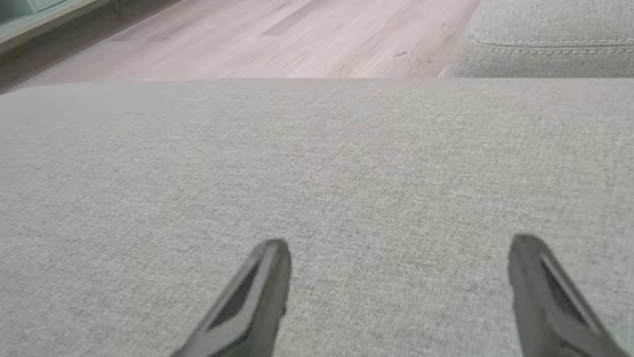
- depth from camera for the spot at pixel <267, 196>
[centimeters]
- 22.6 cm
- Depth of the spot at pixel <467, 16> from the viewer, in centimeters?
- 150.3 cm
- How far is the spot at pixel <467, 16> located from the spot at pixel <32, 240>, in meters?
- 1.448 m
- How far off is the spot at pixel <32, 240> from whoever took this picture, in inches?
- 9.8 in
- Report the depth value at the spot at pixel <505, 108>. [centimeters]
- 25.1 cm
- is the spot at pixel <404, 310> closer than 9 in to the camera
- Yes
